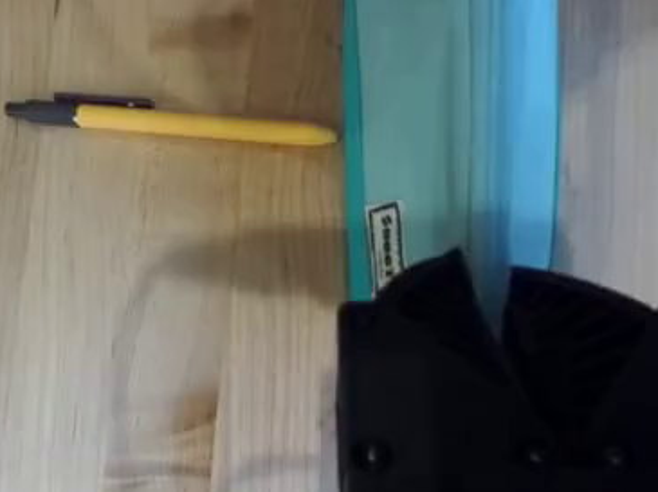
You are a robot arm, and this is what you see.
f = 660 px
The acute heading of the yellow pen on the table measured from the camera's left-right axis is 5 deg.
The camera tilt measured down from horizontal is 84 deg.
